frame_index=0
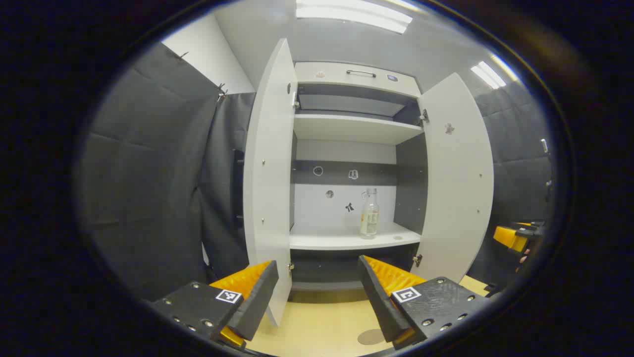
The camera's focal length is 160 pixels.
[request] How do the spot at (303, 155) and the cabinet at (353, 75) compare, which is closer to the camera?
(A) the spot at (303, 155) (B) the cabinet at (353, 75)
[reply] B
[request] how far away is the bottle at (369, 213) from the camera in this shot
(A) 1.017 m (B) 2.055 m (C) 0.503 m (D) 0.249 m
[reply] C
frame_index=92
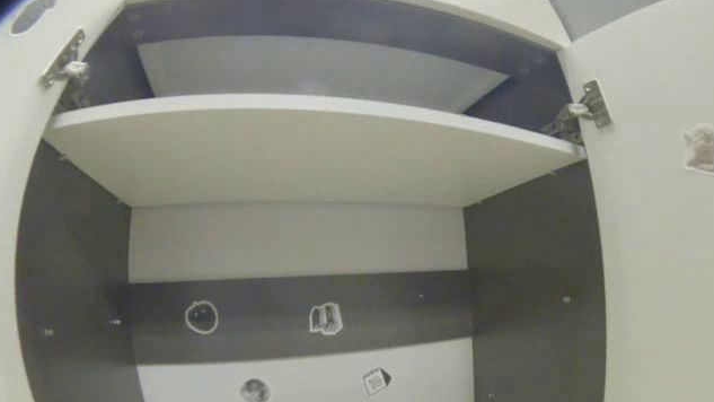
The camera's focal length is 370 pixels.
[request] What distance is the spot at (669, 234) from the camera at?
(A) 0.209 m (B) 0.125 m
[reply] A
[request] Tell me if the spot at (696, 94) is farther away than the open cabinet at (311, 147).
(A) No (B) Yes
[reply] A
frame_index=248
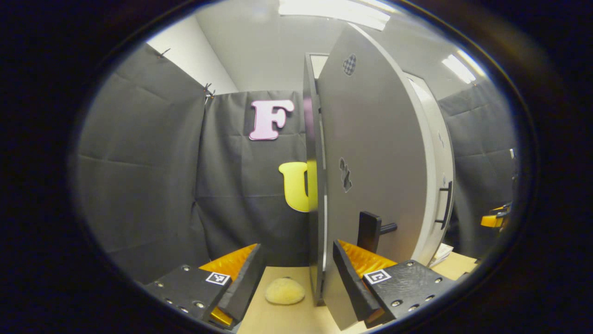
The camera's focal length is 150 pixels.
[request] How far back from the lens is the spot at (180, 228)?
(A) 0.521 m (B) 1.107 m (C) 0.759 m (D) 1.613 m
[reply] A
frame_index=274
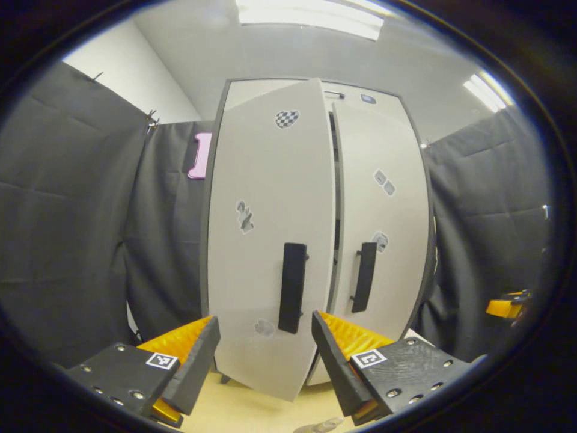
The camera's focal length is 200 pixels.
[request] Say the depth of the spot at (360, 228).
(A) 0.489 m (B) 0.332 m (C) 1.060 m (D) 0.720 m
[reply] B
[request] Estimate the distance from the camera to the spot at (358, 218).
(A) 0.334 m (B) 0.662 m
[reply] A
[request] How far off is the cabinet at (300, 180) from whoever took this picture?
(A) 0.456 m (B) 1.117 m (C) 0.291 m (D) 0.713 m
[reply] C
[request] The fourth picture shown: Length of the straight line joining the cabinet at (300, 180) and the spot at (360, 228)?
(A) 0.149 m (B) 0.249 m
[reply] A
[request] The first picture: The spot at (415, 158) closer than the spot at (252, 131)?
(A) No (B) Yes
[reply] A
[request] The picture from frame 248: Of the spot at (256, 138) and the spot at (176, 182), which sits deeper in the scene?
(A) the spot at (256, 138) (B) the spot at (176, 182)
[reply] A
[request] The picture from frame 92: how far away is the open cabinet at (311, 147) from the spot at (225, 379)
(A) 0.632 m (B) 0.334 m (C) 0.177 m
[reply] B
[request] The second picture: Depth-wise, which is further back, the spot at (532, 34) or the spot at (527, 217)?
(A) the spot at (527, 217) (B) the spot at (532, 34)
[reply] A
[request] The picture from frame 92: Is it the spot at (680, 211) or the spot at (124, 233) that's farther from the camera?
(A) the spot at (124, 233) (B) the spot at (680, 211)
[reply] A
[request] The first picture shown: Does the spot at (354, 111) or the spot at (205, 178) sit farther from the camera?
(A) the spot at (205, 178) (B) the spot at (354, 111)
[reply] A
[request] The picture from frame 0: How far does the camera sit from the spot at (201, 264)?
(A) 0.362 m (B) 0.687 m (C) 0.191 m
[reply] B
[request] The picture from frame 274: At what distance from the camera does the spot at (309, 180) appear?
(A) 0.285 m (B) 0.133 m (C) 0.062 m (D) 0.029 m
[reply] A
